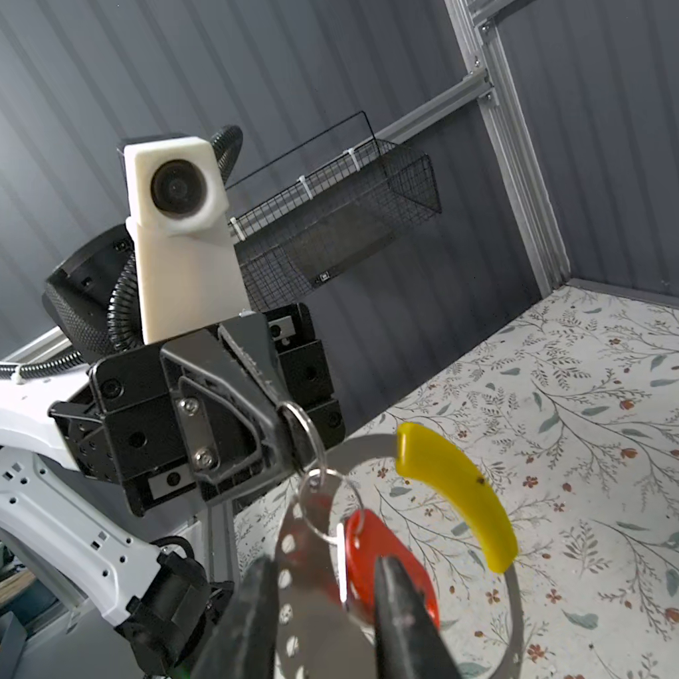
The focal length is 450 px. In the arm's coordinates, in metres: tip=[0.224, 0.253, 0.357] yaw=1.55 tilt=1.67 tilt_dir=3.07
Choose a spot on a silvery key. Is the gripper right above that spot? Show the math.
Silvery key: pixel (342, 563)
Where the gripper would land: (341, 613)
Offset right in the picture: about 0.003 m
Offset up in the picture: about 0.008 m
Picture right, in the arm's axes = (cos(yaw), sin(yaw)) = (cos(1.55), sin(1.55)) = (0.021, 1.000)
Picture up, in the arm's axes = (-sin(yaw), cos(yaw)) = (-1.000, 0.021)
Move = offset right * picture right + offset up * picture up = 0.003 * (0.021, 1.000) + 0.008 * (-1.000, 0.021) = (-0.008, 0.003) m
Target = tip + move = (0.224, 0.253) + (-0.008, 0.003) = (0.216, 0.256) m
Distance to move = sqrt((-0.008)^2 + 0.003^2) = 0.009 m
Lined up (within 0.02 m)? 0.009 < 0.02, so yes
